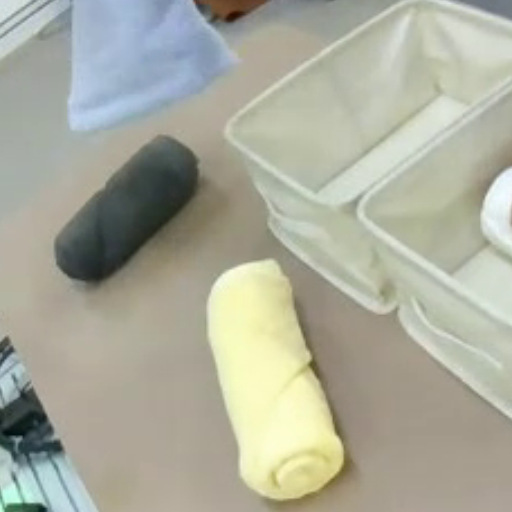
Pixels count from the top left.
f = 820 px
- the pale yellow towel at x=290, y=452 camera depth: 0.626 metres.
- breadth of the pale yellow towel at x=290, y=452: 0.077 metres.
